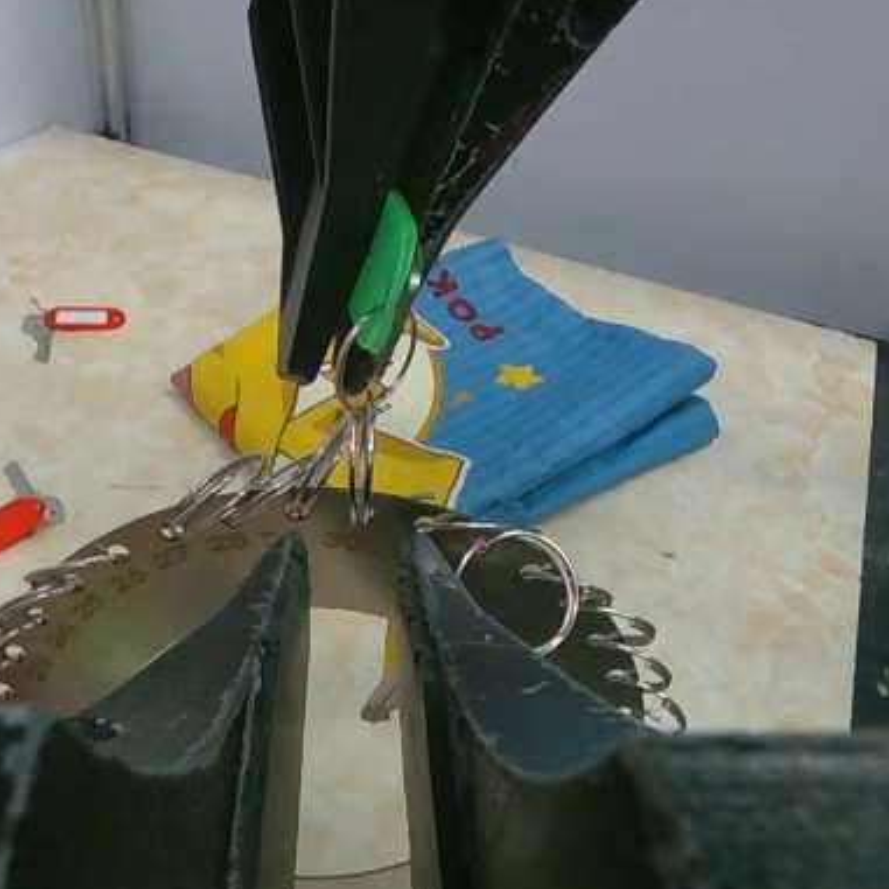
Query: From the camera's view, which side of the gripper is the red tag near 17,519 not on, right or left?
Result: right
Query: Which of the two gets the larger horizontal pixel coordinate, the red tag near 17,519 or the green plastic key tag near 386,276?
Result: the green plastic key tag
